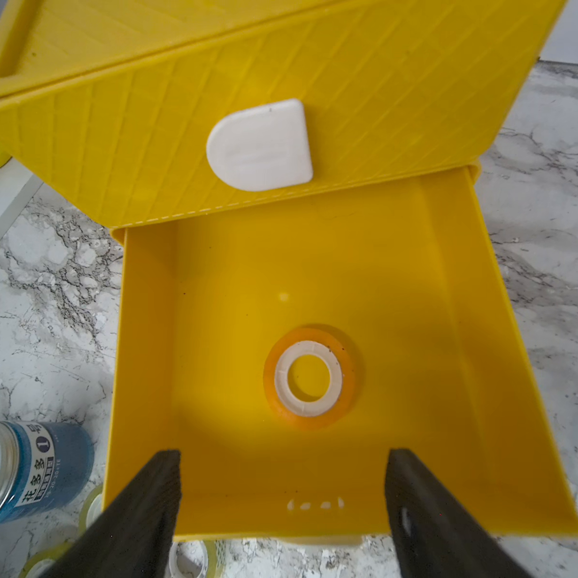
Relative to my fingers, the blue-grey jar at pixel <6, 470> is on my left.
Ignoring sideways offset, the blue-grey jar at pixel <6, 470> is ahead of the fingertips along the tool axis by 76 millimetres.
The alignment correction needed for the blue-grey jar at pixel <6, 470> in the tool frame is 177 millimetres to the left and 109 millimetres down.
